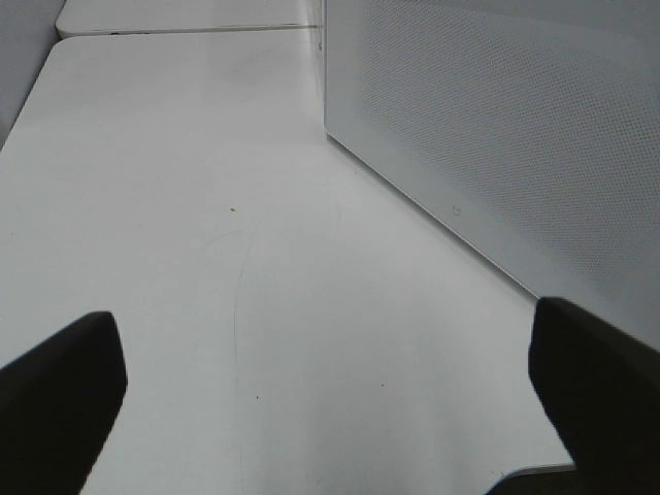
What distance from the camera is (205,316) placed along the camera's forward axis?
40.7 cm

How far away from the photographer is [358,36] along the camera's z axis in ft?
1.389

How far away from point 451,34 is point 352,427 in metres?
0.275

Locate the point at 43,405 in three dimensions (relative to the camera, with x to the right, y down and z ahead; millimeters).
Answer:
(-50, 32, 90)

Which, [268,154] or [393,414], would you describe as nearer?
[393,414]

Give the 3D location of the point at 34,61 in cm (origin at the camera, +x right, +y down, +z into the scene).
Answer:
(-35.7, -19.9, 62.5)

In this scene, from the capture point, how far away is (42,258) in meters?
0.446

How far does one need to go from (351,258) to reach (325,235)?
0.111 ft

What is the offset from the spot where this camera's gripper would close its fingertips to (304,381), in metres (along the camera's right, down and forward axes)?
(-0.017, 0.082, 0.250)

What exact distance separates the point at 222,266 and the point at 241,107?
221mm

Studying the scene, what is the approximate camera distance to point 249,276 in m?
0.430

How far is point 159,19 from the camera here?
708 mm

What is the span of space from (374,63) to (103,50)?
41.5 cm

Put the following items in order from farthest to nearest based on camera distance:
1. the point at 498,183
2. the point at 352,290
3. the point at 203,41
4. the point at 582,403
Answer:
the point at 203,41
the point at 352,290
the point at 498,183
the point at 582,403

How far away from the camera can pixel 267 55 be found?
0.649m

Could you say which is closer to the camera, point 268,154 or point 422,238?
point 422,238

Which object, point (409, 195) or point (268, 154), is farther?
point (268, 154)

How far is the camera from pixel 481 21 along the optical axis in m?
0.322

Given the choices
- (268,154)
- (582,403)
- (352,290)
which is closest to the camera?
(582,403)

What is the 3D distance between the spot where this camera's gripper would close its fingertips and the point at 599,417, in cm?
5.7

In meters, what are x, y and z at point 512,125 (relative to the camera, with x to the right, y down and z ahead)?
(0.123, -0.067, 0.342)

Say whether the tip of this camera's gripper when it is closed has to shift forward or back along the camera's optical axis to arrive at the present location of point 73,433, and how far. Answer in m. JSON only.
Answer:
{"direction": "back", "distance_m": 0.021}

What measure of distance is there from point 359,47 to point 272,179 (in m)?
0.152

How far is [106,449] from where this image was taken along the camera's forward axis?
0.342m

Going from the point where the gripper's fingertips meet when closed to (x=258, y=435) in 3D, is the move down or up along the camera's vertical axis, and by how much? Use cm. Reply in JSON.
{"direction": "down", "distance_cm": 11.1}

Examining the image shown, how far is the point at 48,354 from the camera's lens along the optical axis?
3.77 inches

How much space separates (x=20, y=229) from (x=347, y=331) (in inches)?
12.36
